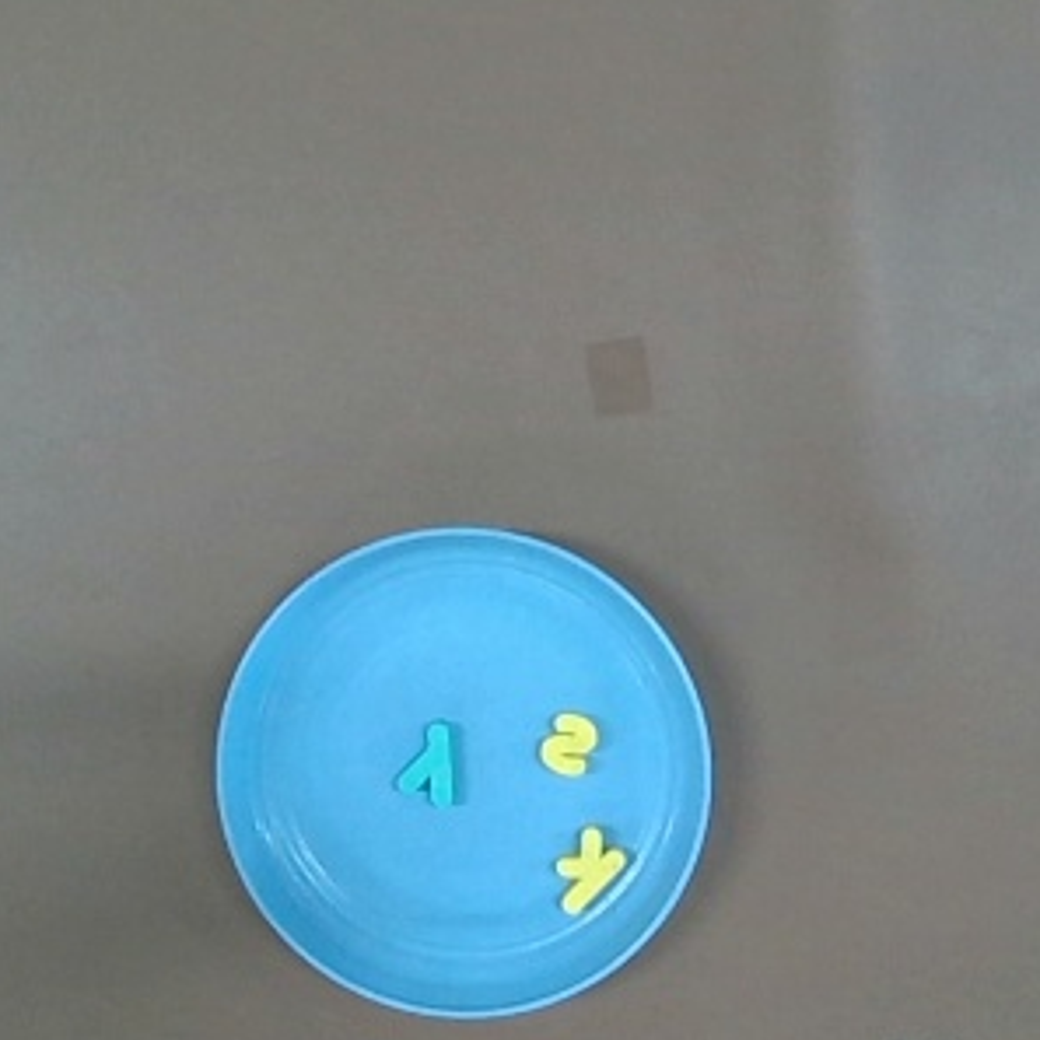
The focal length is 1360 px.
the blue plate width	0.20 m.
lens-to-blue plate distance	0.56 m.
